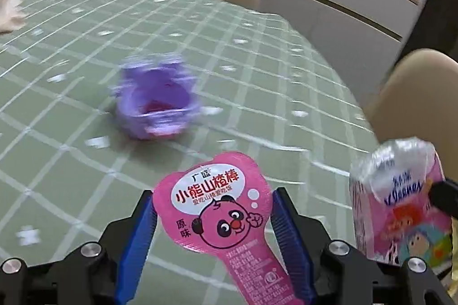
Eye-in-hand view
Toward the purple crumpled cup, the pink snack lid must move in the image in this vertical direction: up.
depth from camera, the purple crumpled cup vs the pink snack lid: farther
To reach the horizontal middle of the picture, the purple crumpled cup must slide right.
